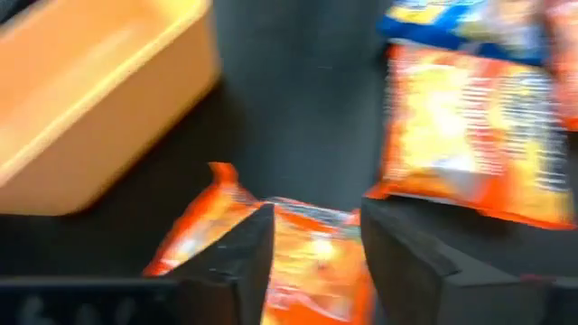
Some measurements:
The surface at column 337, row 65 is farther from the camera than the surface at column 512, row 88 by 0.065 meters.
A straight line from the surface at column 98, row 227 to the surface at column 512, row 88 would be 0.311 meters long.
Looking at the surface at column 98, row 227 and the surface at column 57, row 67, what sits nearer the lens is the surface at column 98, row 227.
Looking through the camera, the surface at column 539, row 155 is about 0.177 meters away.
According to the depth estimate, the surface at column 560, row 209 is 0.173 meters from the camera.
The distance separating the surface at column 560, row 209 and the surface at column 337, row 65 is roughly 0.188 meters.
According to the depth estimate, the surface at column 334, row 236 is 0.186 meters from the camera.
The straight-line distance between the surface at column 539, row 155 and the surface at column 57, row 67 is 0.371 meters.
